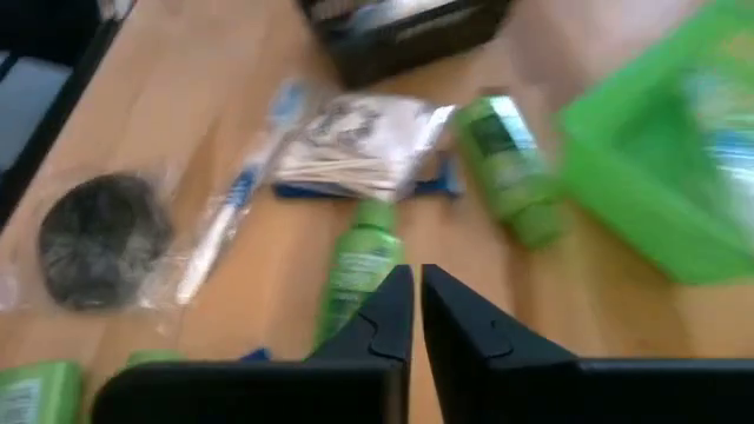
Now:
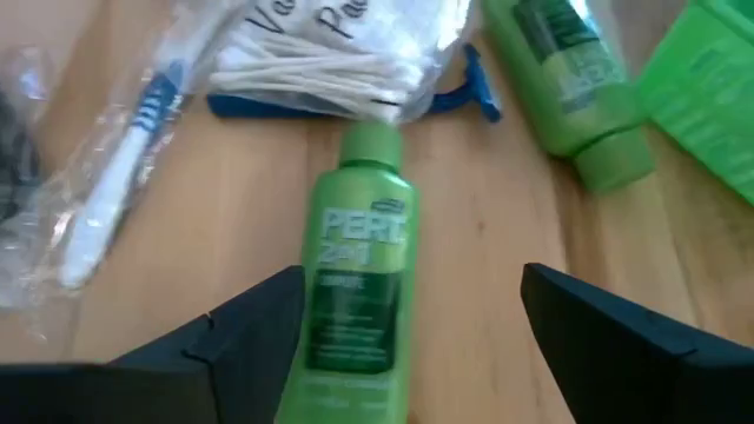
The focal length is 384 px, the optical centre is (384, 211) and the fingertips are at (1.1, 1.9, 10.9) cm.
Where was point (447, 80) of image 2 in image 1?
[427, 172]
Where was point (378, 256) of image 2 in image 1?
[371, 281]
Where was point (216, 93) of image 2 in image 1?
[278, 183]
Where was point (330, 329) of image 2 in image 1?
[336, 323]
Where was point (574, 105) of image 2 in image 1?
[505, 188]
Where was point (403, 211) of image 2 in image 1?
[390, 255]
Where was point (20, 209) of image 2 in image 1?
[159, 253]
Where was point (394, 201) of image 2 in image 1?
[383, 249]
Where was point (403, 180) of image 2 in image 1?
[390, 236]
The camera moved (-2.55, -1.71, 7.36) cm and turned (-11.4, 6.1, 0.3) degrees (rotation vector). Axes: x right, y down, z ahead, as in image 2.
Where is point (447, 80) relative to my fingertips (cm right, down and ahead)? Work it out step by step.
Match in image 1: (427, 172)
Lens distortion: small
Corrected for the turn = (427, 172) rotated by (11.4, -6.1, -0.3) degrees = (386, 92)
Parallax in x = 386 - 447 = -61 px
Pixels from centre = 386 - 384 = 2 px
Depth = (focal length * move right - pixels from centre * move ahead) / parallax = (384 * (-2.55) - 2 * 7.36) / (-61) = (-979.2 - 14.72) / (-61) = -993.92 / (-61) = 16.3 cm
Right of the camera = (x - centre x) * depth / focal length = (447 - 384) * 16.3 / 384 = 2.7 cm
Down from the camera = (y - centre y) * depth / focal length = (80 - 211) * 16.3 / 384 = -5.6 cm
From the fingertips = (right, down, depth) - fingertips = (2.7, -5.6, 16.3) - (1.1, 1.9, 10.9) = (1.6, -7.5, 5.4) cm
Is that point where the fingertips would close? no
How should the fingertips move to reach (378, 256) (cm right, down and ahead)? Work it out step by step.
Match in image 1: (371, 281)
Lens distortion: small
Corrected for the turn = (371, 281) rotated by (11.4, -6.1, -0.3) degrees = (330, 204)
Parallax in y = 204 - 256 = -52 px
Pixels from centre = 204 - 211 = -7 px
Depth = (focal length * move down - pixels from centre * move ahead) / parallax = (384 * (-1.71) - (-7) * 7.36) / (-52) = (-656.64 - (-51.52)) / (-52) = -605.12 / (-52) = 11.6 cm
Right of the camera = (x - centre x) * depth / focal length = (378 - 384) * 11.6 / 384 = -0.2 cm
Down from the camera = (y - centre y) * depth / focal length = (256 - 211) * 11.6 / 384 = 1.4 cm
From the fingertips = (right, down, depth) - fingertips = (-0.2, 1.4, 11.6) - (1.1, 1.9, 10.9) = (-1.3, -0.5, 0.7) cm
Is that point where the fingertips would close? maybe
